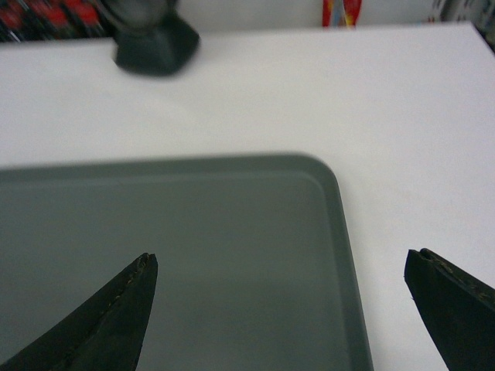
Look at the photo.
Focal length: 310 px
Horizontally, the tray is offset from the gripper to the left.
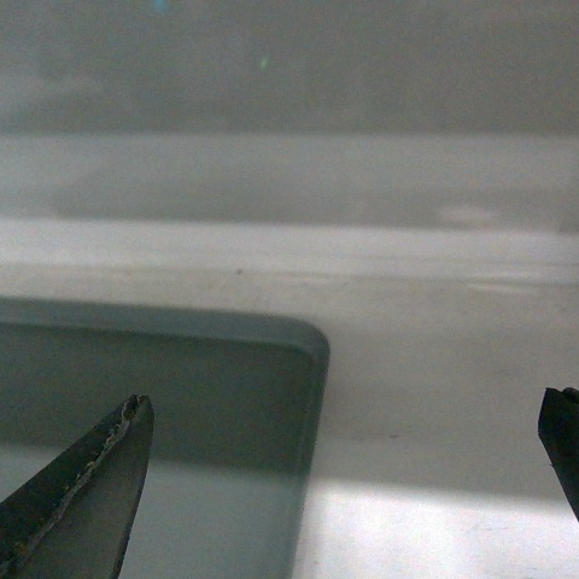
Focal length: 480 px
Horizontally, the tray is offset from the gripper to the left.
